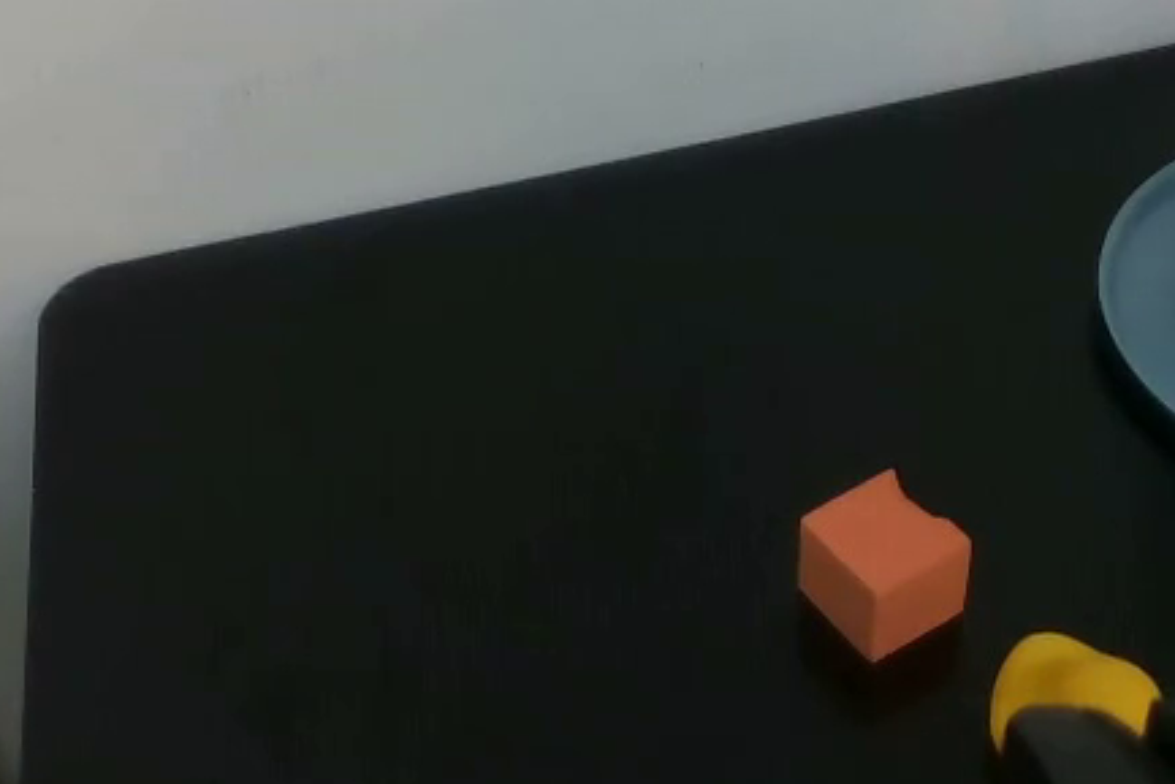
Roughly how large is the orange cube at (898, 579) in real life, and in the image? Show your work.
Actual span ≈ 5.3 cm
Edges: (825, 506), (942, 623)
Apparent span = √((942 - 825)² + (623 - 506)²) = 165 px
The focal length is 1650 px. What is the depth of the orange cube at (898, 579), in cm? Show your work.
Depth = focal length × actual span / apparent span = 1650 × 5.3 / 165 = 53.0 cm
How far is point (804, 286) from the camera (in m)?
0.670
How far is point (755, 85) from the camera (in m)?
0.737
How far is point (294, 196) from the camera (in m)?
0.738
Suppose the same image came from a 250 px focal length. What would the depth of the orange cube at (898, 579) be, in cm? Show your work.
Depth = focal length × actual span / apparent span = 250 × 5.3 / 165 = 8.0 cm
